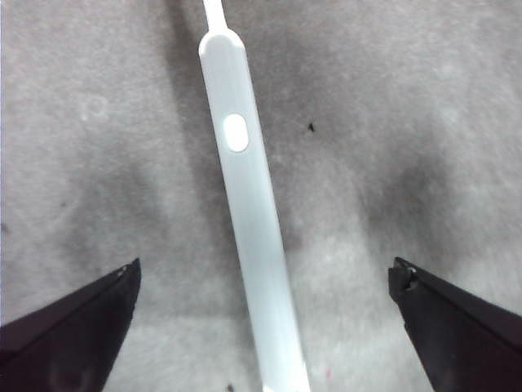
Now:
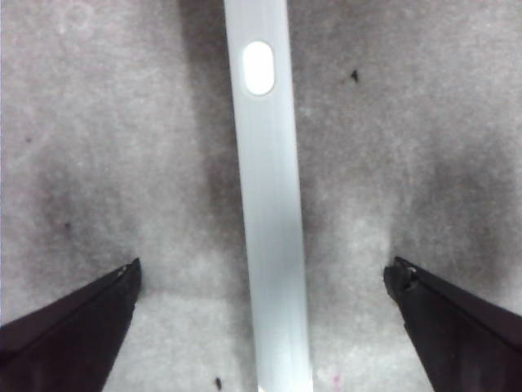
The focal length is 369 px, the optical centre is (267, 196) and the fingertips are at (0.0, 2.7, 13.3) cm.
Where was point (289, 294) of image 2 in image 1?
[278, 301]
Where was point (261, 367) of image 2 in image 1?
[263, 367]
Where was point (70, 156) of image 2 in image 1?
[97, 213]
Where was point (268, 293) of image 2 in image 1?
[261, 299]
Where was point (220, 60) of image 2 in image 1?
[207, 127]
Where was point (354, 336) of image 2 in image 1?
[337, 335]
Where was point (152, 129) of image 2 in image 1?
[160, 185]
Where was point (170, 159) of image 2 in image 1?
[176, 207]
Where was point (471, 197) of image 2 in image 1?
[414, 210]
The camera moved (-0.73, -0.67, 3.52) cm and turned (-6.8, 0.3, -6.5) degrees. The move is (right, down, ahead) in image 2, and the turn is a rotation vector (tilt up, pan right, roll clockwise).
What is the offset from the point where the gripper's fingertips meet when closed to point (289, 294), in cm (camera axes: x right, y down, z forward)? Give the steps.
In image 1: (278, 301)
Lens distortion: small
Corrected for the turn = (278, 301) rotated by (6.8, -0.3, 6.5) degrees = (267, 256)
Disparity in y = 256 − 294 = -38 px
Pixels from centre = 256 − 196 = 60 px
Depth = (focal length × move down − pixels from centre × move ahead) ÷ disparity = (369 × (-0.67) − 60 × 3.52) ÷ (-38) = (-247.23 − 211.2) ÷ (-38) = -458.43 ÷ (-38) = 12.1 cm
Right of the camera = (x − centre x) × depth ÷ focal length = (289 − 267) × 12.1 ÷ 369 = 0.7 cm
Down from the camera = (y − centre y) × depth ÷ focal length = (294 − 196) × 12.1 ÷ 369 = 3.2 cm
Offset = (right, down, depth) − fingertips = (0.7, 3.2, 12.1) − (0.0, 2.7, 13.3) = (0.7, 0.5, -1.2) cm
Between the fingers? yes
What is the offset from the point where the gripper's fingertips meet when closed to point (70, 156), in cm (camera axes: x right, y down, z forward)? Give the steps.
In image 1: (97, 213)
Lens distortion: small
Corrected for the turn = (97, 213) rotated by (6.8, -0.3, 6.5) degrees = (96, 150)
Disparity in x = 96 − 70 = 26 px
Pixels from centre = 96 − 267 = -171 px
Depth = (focal length × move right − pixels from centre × move ahead) ÷ disparity = (369 × (-0.73) − (-171) × 3.52) ÷ 26 = (-269.37 − (-601.92)) ÷ 26 = 332.55 ÷ 26 = 12.8 cm
Right of the camera = (x − centre x) × depth ÷ focal length = (70 − 267) × 12.8 ÷ 369 = -6.8 cm
Down from the camera = (y − centre y) × depth ÷ focal length = (156 − 196) × 12.8 ÷ 369 = -1.4 cm
Offset = (right, down, depth) − fingertips = (-6.8, -1.4, 12.8) − (0.0, 2.7, 13.3) = (-6.8, -4.1, -0.5) cm
Between the fingers? no
